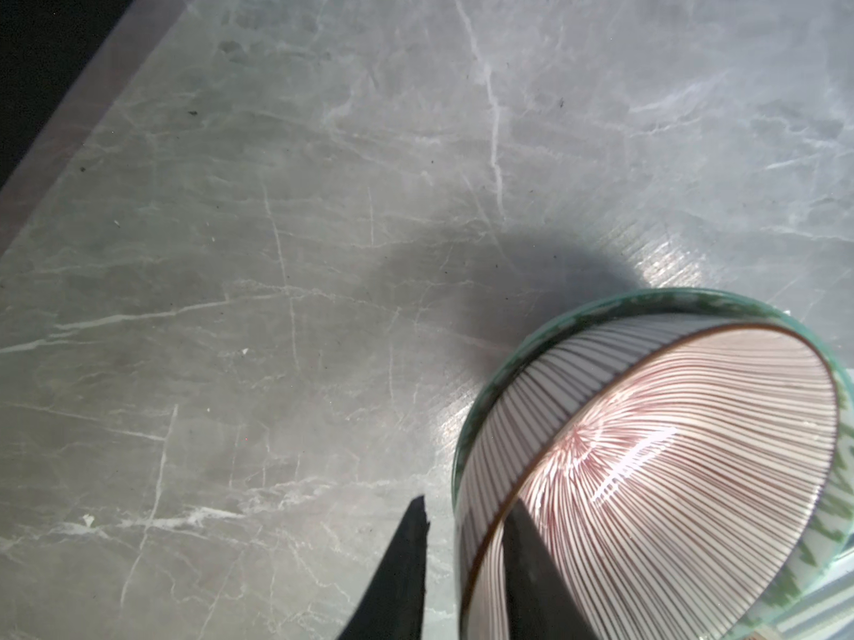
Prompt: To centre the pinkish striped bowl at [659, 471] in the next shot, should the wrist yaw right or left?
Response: Right.

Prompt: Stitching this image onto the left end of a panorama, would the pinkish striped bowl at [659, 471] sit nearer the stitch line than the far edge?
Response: Yes.

